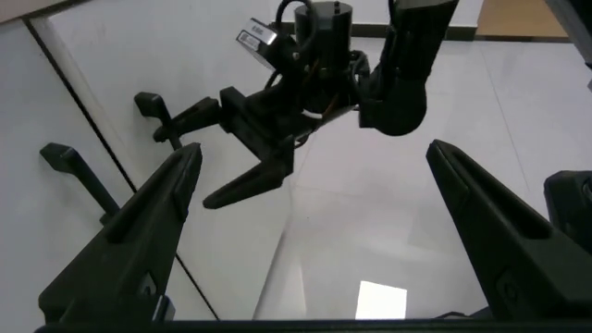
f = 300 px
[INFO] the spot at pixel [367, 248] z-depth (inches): 32.2
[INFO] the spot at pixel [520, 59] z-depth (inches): 56.7
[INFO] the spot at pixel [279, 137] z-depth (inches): 11.5
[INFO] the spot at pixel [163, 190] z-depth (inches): 4.0
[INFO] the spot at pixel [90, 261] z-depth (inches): 3.0
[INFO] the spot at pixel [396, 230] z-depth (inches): 32.9
